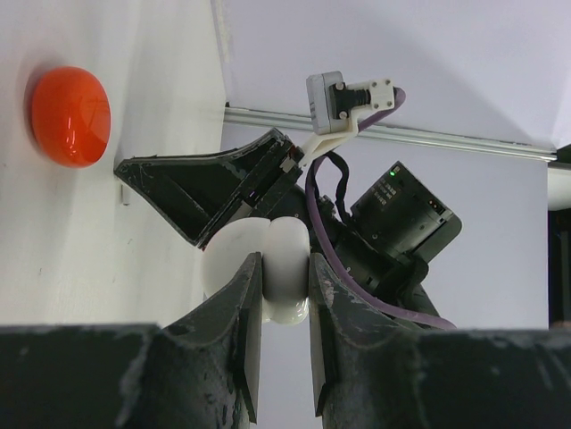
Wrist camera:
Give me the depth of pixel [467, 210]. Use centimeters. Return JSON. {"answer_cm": 94.1}
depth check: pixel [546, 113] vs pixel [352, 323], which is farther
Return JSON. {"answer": "pixel [546, 113]"}
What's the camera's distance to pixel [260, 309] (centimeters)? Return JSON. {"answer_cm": 13.2}
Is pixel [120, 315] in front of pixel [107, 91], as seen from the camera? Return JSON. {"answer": false}
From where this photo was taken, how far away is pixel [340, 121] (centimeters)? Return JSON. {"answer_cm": 23.7}
